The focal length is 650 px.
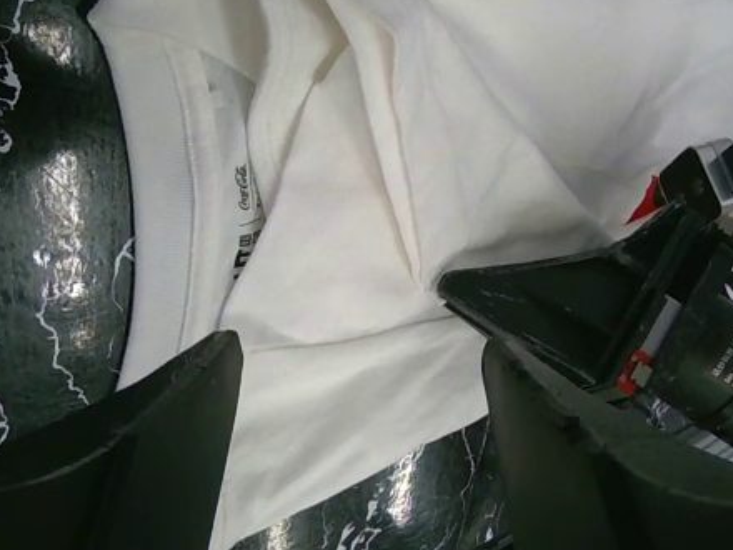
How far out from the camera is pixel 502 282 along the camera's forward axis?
11.93 inches

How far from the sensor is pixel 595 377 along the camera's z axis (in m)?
0.278

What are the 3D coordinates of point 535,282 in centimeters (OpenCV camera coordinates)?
(7.9, 0.3, 30.2)

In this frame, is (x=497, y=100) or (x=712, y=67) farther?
(x=712, y=67)

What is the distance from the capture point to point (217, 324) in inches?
9.92

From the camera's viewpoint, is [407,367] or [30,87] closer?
[30,87]

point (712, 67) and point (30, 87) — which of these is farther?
point (712, 67)

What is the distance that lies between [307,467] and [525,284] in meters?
0.130

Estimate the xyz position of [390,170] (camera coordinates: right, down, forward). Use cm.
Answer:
(0.9, -3.9, 24.1)

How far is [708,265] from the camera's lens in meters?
0.280

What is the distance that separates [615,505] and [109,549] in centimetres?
5.9

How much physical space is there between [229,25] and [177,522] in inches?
6.03

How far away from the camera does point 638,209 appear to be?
1.306 ft

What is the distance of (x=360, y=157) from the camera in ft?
0.823

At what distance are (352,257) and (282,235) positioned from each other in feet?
0.118

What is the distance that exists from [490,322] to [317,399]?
86 mm

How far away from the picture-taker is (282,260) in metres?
0.250

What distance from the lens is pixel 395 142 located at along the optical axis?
0.765 feet

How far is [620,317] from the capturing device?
293mm

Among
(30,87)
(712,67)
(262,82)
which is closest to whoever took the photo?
(30,87)

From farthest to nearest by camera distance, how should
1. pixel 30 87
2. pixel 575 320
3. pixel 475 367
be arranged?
pixel 475 367 → pixel 575 320 → pixel 30 87

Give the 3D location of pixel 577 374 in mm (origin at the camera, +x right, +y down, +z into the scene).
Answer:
(92, 43, 283)

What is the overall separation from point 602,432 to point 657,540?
0.027m
